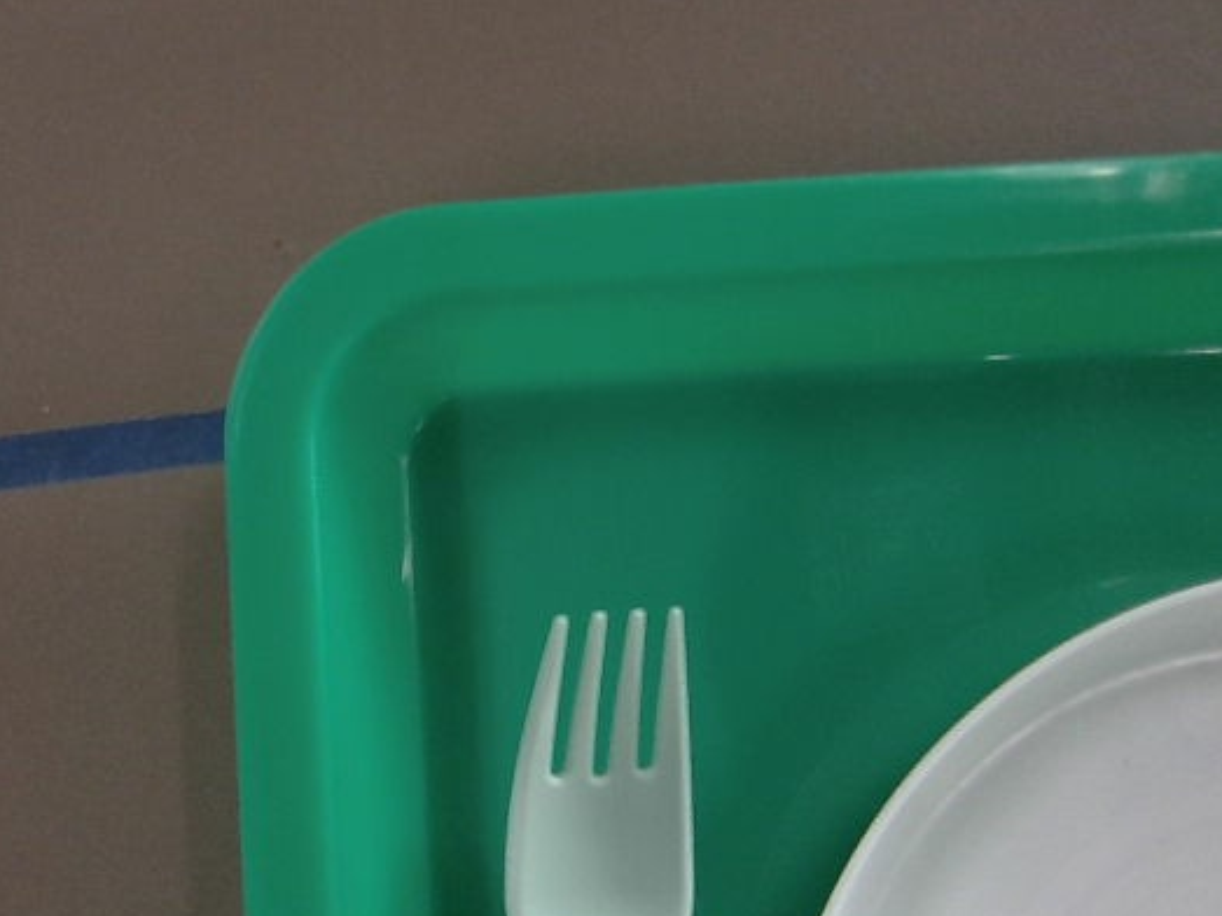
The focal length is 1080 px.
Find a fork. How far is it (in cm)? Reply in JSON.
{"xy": [606, 842], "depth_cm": 16.3}
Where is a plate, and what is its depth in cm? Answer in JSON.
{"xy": [1096, 889], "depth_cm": 18.1}
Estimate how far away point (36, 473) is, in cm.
20.1
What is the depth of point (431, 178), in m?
0.20
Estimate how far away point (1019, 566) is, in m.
0.19
